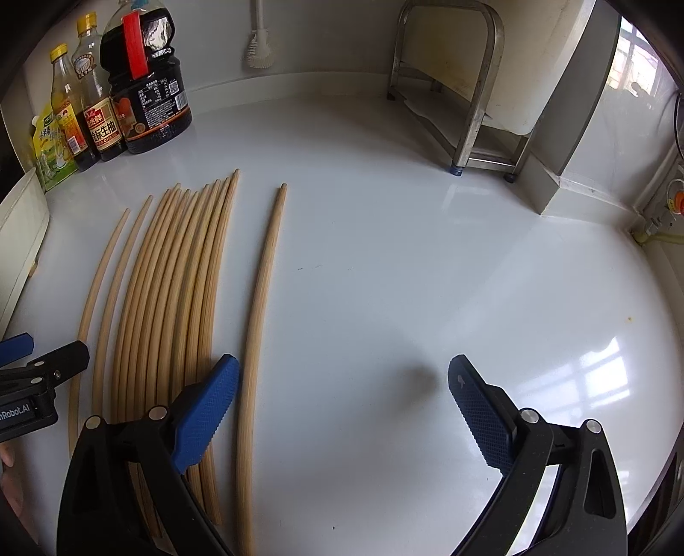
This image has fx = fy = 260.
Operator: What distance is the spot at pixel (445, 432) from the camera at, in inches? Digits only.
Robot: 4.1
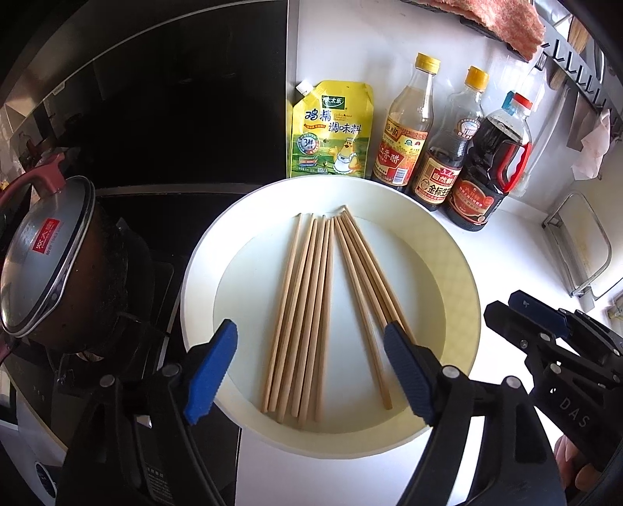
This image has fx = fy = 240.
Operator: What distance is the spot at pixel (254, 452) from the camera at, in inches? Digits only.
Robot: 6.8
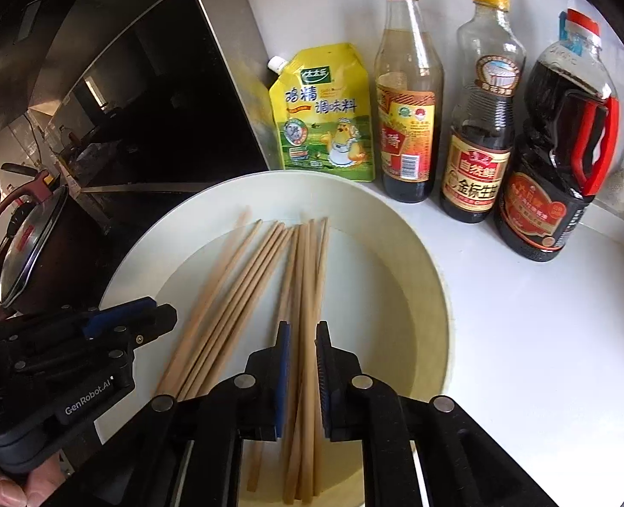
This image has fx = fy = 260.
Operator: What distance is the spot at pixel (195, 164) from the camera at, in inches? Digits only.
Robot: 13.8
